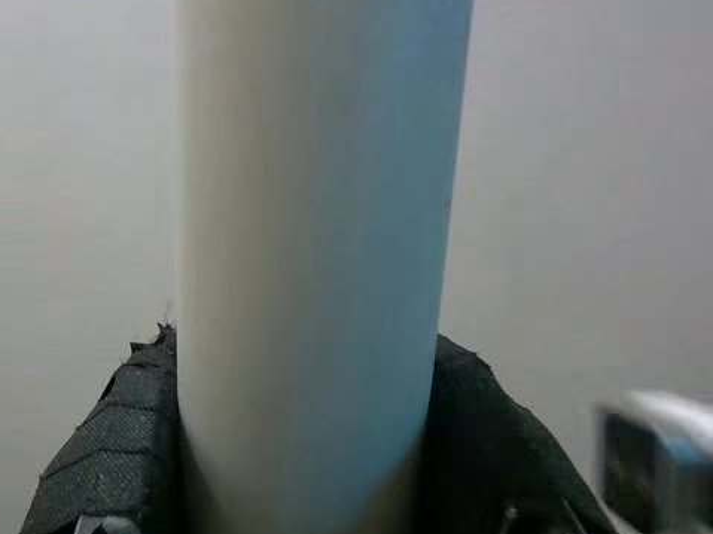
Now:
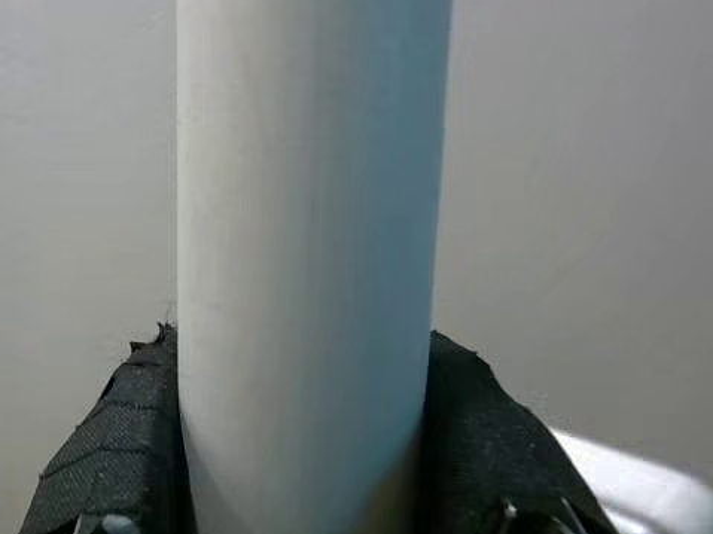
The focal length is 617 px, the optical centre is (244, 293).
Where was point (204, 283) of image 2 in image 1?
moved
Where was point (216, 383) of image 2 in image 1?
moved
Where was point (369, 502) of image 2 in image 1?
on the gripper
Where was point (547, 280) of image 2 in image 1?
[596, 397]
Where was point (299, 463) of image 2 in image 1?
moved
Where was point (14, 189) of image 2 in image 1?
[157, 244]
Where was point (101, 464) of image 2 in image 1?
on the gripper
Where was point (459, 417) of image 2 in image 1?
on the gripper
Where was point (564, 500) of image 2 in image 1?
on the gripper
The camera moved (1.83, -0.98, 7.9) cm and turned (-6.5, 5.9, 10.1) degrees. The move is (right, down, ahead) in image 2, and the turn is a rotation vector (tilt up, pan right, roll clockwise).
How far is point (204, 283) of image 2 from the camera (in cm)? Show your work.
Same point in image 1: it moved, so can't triangulate
Depth ≈ 6.9 cm
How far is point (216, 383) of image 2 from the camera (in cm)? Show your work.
Same point in image 1: it moved, so can't triangulate
Depth ≈ 6.9 cm
